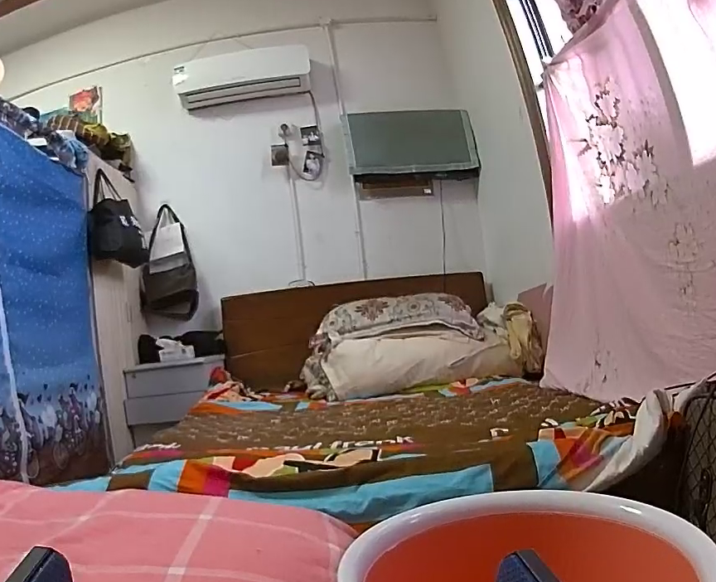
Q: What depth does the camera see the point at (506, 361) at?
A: About 2170 millimeters from the camera.
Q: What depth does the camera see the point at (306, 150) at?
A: About 2885 millimeters from the camera.
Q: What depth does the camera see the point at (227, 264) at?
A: About 2795 millimeters from the camera.
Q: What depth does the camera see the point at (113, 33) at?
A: About 2951 millimeters from the camera.
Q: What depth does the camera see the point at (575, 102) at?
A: About 1659 millimeters from the camera.
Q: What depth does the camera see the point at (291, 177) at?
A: About 2866 millimeters from the camera.
